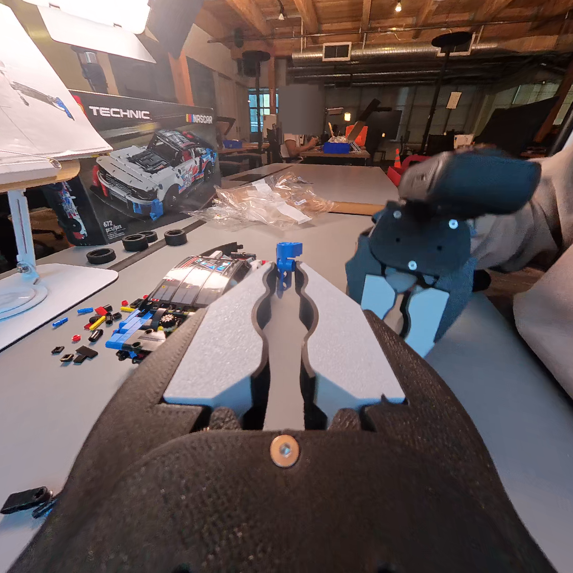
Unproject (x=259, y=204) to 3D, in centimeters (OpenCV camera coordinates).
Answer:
(-6.5, -19.9, 58.5)

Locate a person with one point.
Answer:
(296, 144)

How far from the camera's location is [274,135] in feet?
9.417

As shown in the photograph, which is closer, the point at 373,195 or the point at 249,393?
the point at 249,393

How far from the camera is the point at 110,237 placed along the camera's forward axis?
51.0 centimetres

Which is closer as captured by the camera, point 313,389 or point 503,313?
point 313,389

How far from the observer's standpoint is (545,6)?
4134 mm

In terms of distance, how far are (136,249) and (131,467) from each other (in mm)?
516

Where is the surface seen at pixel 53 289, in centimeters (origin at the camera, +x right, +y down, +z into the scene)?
(-33.9, 0.5, 35.0)

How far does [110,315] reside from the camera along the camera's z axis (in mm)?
299

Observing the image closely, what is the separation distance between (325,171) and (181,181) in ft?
3.284

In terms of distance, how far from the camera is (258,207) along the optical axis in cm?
57.8

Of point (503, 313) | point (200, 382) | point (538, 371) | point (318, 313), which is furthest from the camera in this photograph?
point (503, 313)

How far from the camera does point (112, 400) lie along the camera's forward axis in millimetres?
64

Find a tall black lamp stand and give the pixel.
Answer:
(440,86)

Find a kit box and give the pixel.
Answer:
(145, 173)

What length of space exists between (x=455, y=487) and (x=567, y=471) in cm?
22.8

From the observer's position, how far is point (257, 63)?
11.810 ft

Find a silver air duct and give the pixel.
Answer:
(387, 55)

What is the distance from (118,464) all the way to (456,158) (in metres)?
0.158

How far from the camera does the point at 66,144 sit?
1.154 feet
